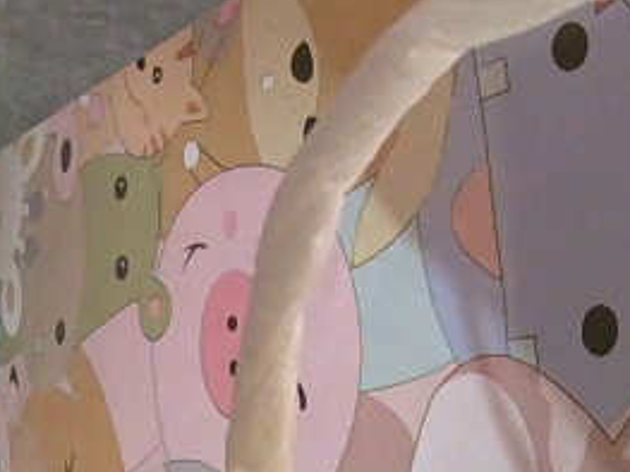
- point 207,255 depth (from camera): 17.8 cm
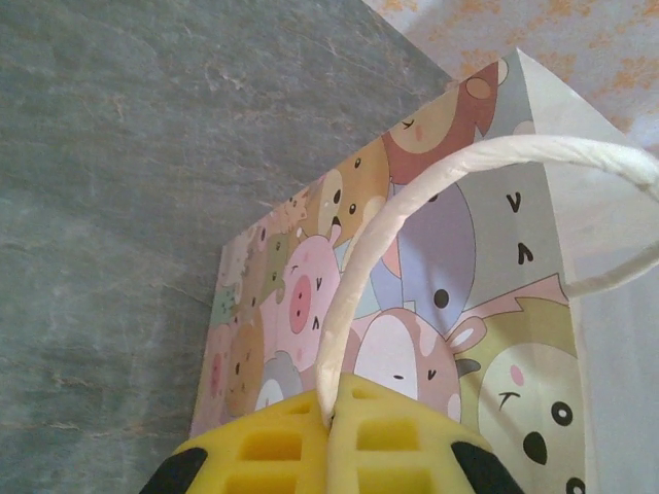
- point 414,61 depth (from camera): 52.8 cm
